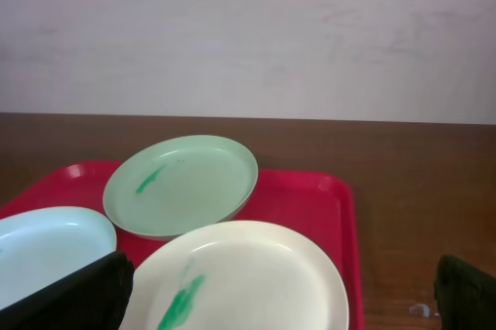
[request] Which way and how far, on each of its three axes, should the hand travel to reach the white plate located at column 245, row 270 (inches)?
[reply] Left by 1.4 inches, down by 6.1 inches, forward by 6.1 inches
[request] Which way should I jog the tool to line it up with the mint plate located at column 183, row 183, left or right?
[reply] Left
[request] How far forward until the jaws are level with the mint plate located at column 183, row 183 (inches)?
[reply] 11.5 inches
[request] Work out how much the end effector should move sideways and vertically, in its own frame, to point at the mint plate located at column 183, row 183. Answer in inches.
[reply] Left by 5.2 inches, down by 5.5 inches
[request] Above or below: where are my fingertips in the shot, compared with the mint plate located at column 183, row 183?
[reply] Below
